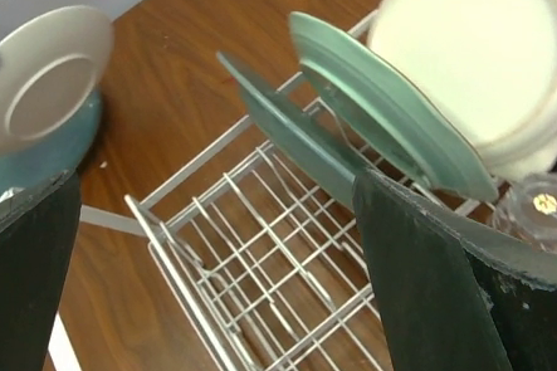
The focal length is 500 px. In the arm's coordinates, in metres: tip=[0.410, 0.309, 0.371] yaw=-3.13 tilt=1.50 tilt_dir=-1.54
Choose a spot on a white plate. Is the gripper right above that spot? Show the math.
White plate: pixel (13, 105)
Going straight down, the gripper lands at: (341, 365)
Gap right in the picture ≈ -0.257 m
Gap up in the picture ≈ 0.208 m
Picture right, in the arm's axes = (cos(yaw), sin(yaw)) = (cos(-3.13), sin(-3.13)) = (-1.000, -0.012)
Picture up, in the arm's axes = (-sin(yaw), cos(yaw)) = (0.012, -1.000)
Move = gap right × picture right + gap up × picture up = -0.257 × (-1.000, -0.012) + 0.208 × (0.012, -1.000) = (0.259, -0.205) m
Target = tip + move = (0.410, 0.309) + (0.259, -0.205) = (0.669, 0.104) m
Distance to move = √(0.259² + (-0.205)²) = 0.330 m
Lined up (within 0.02 m)? 0.330 ≥ 0.02, so no
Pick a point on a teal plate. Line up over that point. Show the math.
Teal plate: pixel (367, 93)
Going straight down, the gripper lands at: (341, 365)
Gap right in the picture ≈ 0.055 m
Gap up in the picture ≈ 0.116 m
Picture right, in the arm's axes = (cos(yaw), sin(yaw)) = (cos(-3.13), sin(-3.13)) = (-1.000, -0.012)
Picture up, in the arm's axes = (-sin(yaw), cos(yaw)) = (0.012, -1.000)
Move = gap right × picture right + gap up × picture up = 0.055 × (-1.000, -0.012) + 0.116 × (0.012, -1.000) = (-0.054, -0.117) m
Target = tip + move = (0.410, 0.309) + (-0.054, -0.117) = (0.356, 0.192) m
Distance to move = √((-0.054)² + (-0.117)²) = 0.129 m
Lined up already (within 0.02 m)? 0.129 ≥ 0.02, so no
